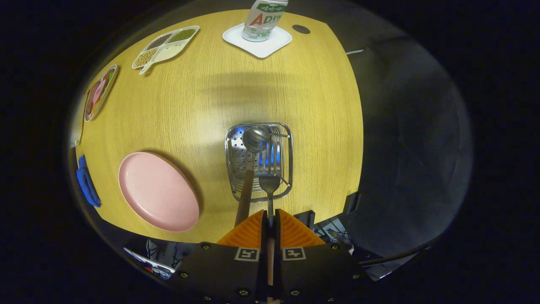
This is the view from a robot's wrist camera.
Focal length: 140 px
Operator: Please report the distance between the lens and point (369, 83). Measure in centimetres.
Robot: 25.0 centimetres
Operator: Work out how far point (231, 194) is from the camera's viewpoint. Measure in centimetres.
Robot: 24.7 centimetres
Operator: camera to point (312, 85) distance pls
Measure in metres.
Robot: 0.246 metres
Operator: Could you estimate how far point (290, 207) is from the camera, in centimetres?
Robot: 29.1 centimetres
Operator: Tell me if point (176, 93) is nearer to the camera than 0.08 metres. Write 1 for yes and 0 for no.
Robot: 0
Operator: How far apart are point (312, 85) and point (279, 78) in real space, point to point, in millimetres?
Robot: 73 millimetres
